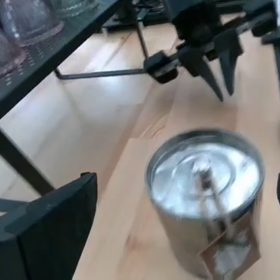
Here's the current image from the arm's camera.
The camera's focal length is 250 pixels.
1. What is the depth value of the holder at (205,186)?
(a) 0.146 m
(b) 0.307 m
a
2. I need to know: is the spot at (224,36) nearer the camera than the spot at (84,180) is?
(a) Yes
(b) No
b
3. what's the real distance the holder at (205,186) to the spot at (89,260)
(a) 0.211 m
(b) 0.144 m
b
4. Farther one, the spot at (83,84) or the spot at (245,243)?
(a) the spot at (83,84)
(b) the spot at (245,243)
a
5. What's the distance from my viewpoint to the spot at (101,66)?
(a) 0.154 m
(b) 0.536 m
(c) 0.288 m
b
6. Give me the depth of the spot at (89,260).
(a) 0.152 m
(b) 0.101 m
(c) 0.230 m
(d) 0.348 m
c
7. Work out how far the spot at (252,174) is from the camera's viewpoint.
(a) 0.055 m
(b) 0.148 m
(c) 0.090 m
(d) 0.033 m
b
